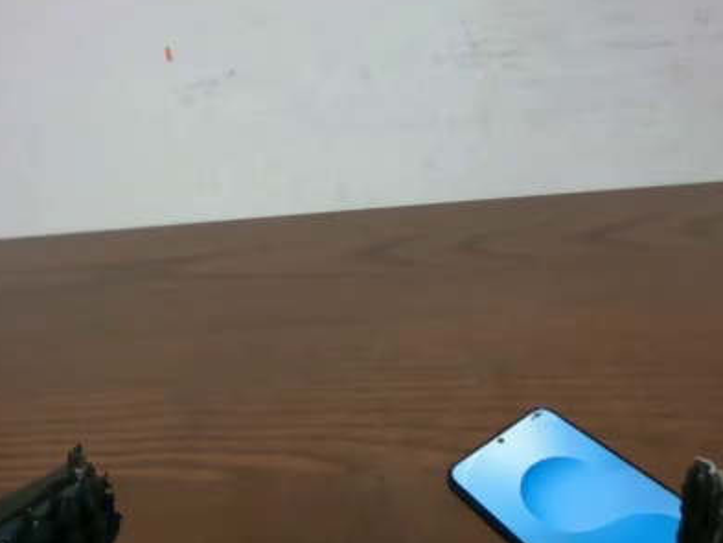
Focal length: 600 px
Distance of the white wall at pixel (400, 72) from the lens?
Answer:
Close to 21.9 inches.
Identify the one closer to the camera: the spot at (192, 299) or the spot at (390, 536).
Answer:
The spot at (390, 536) is nearer the lens.
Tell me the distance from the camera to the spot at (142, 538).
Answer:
Maybe 11.6 inches.
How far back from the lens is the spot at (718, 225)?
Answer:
19.9 inches from the camera.
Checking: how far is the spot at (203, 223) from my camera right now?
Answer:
24.8 inches or so.
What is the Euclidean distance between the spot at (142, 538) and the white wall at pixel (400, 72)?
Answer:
It's about 17.1 inches.
